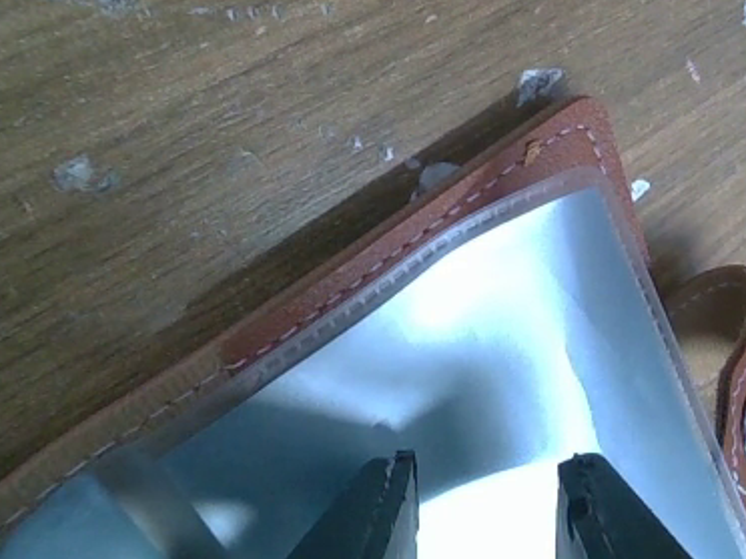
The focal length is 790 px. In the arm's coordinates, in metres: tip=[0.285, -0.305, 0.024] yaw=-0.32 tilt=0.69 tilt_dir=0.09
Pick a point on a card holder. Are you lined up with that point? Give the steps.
Card holder: at (534, 315)
Where the gripper would land if it went straight down: (457, 484)
Error right in the image ≈ 0.011 m
Error up in the image ≈ 0.021 m
Image right, in the arm's axes = (cos(yaw), sin(yaw)) = (cos(-0.32), sin(-0.32)) = (0.949, -0.315)
Image up, in the arm's axes = (-sin(yaw), cos(yaw)) = (0.315, 0.949)
Move = error right * image right + error up * image up = 0.011 * (0.949, -0.315) + 0.021 * (0.315, 0.949) = (0.017, 0.016) m
Goal = tip + move = (0.285, -0.305) + (0.017, 0.016) = (0.302, -0.289) m
Distance to move = sqrt(0.017^2 + 0.016^2) = 0.023 m
Lined up (within 0.02 m)? 0.023 >= 0.02, so no
